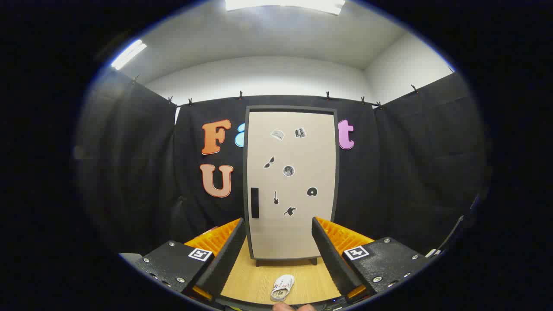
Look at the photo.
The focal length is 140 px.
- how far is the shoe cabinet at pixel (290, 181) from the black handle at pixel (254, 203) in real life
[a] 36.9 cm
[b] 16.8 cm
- b
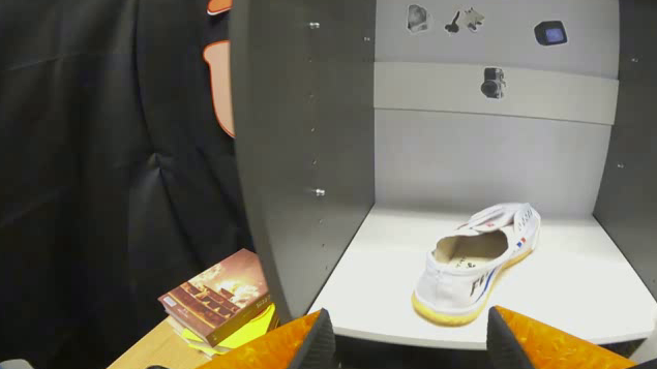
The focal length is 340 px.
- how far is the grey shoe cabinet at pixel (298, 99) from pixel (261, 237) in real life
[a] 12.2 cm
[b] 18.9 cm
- a
